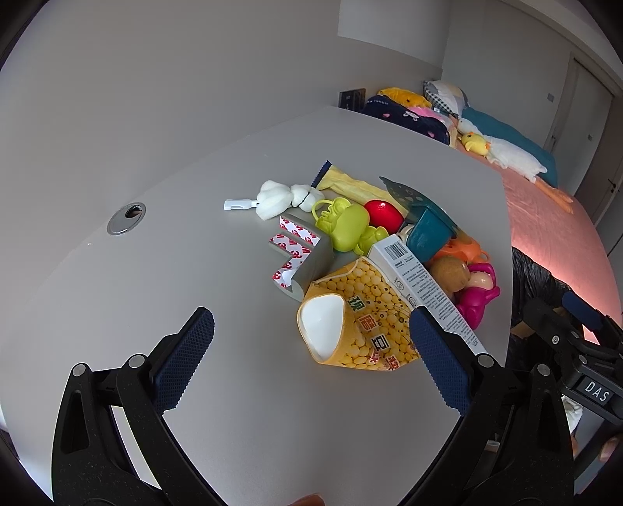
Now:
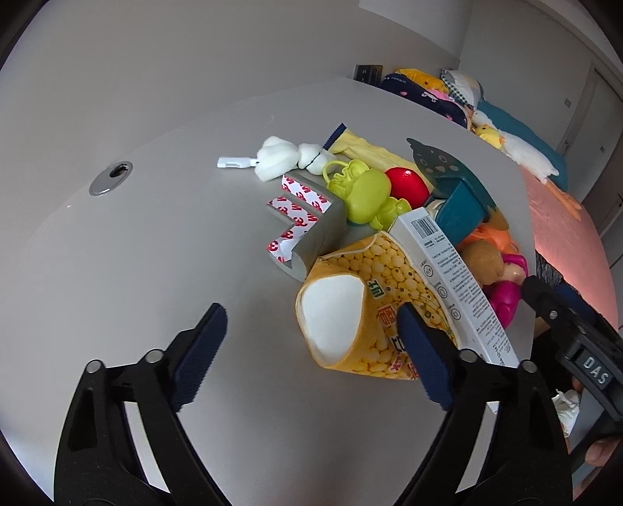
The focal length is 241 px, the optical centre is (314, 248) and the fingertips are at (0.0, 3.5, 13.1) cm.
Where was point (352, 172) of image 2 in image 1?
[337, 208]
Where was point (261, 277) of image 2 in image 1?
[267, 300]
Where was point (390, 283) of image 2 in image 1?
[369, 298]
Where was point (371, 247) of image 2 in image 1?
[353, 270]
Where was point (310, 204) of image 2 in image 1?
[303, 239]
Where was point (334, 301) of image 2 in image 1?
[324, 314]
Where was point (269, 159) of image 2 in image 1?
[267, 201]
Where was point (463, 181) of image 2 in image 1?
[429, 208]
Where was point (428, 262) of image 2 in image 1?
[398, 278]
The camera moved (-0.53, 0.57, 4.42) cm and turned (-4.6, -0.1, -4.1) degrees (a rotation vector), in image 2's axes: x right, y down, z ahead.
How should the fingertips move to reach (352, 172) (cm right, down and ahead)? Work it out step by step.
In image 1: (337, 208)
Lens distortion: too large to triangulate
Depth: about 19.4 cm
Right of the camera: about 3.3 cm
Down from the camera: about -6.5 cm
From the fingertips = (right, down, depth) - fingertips = (3.3, -6.5, 19.4) - (0.0, 3.5, 13.1) = (3.3, -10.0, 6.3) cm
Between the fingers? no
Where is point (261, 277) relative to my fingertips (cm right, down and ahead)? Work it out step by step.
In image 1: (267, 300)
Lens distortion: small
With the camera's turn undone = (267, 300) rotated by (4.6, 0.1, 4.1) degrees = (265, 277)
Disparity in x = 265 - 261 = 4 px, too small to triangulate
Depth: about 15.4 cm
Right of the camera = (x - centre x) * depth / focal length = (261 - 314) * 15.4 / 241 = -3.4 cm
Down from the camera = (y - centre y) * depth / focal length = (277 - 248) * 15.4 / 241 = 1.9 cm
From the fingertips = (right, down, depth) - fingertips = (-3.4, 1.9, 15.4) - (0.0, 3.5, 13.1) = (-3.4, -1.6, 2.3) cm
Between the fingers? no
